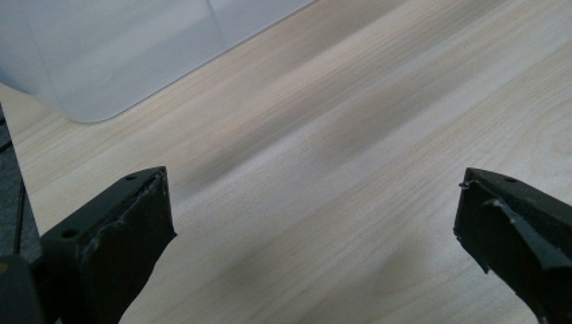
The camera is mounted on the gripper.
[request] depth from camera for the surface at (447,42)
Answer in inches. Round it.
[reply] I'd estimate 6 inches.
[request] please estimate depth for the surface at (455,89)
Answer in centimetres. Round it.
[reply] Around 14 centimetres.
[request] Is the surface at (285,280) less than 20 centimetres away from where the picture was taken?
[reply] Yes.
